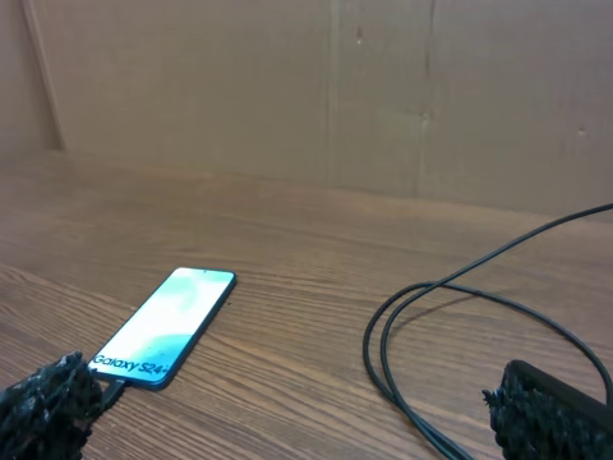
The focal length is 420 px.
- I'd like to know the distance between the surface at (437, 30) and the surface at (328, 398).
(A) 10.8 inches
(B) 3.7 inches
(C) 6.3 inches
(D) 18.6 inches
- D
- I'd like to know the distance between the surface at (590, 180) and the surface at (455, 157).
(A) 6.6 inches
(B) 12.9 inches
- A
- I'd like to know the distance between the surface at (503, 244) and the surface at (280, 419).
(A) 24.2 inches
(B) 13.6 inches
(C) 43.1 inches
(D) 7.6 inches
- B
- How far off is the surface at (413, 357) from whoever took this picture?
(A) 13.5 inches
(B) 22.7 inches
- A
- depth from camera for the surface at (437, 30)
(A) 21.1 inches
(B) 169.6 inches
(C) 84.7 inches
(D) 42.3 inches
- A
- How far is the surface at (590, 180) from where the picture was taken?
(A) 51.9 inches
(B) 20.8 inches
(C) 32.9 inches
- B
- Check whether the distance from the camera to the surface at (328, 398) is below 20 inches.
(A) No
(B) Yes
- B
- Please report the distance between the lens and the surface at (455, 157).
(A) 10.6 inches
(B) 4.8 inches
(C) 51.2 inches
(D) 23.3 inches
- D
